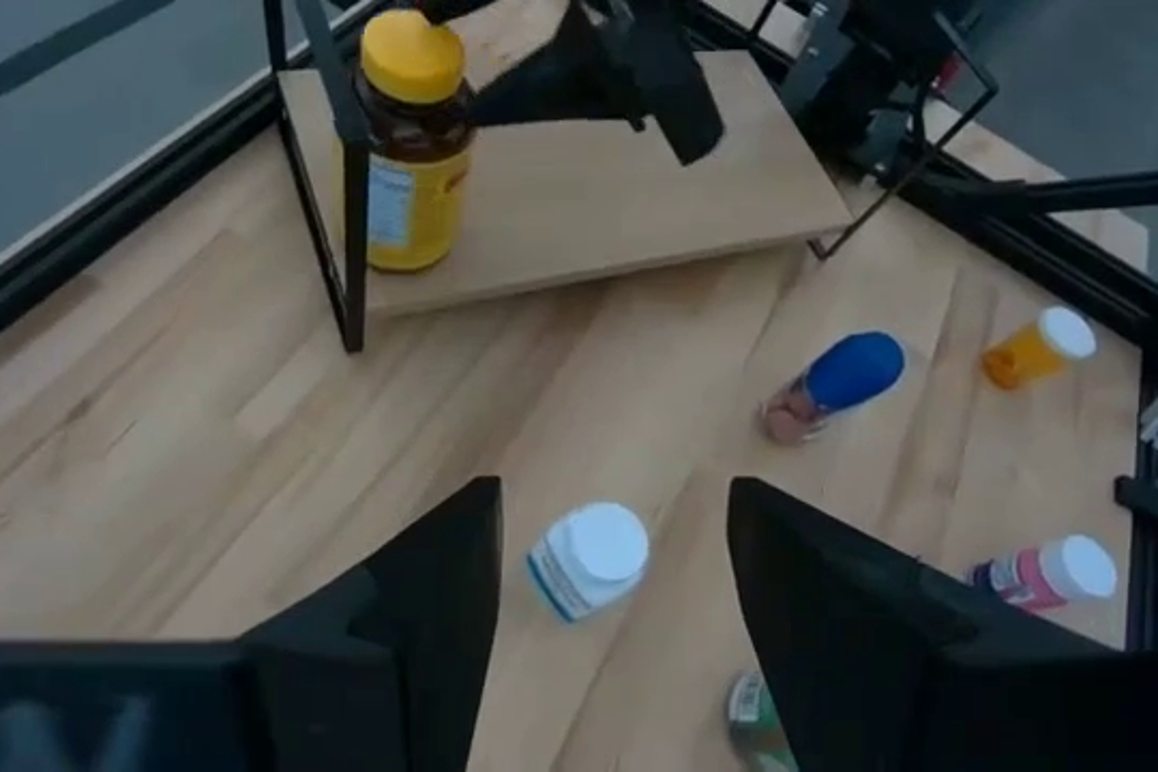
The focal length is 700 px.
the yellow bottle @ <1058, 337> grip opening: 4 centimeters.
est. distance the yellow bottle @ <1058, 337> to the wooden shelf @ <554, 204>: 40 centimeters.
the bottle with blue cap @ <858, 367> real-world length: 11 centimeters.
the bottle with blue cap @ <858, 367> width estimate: 3 centimeters.
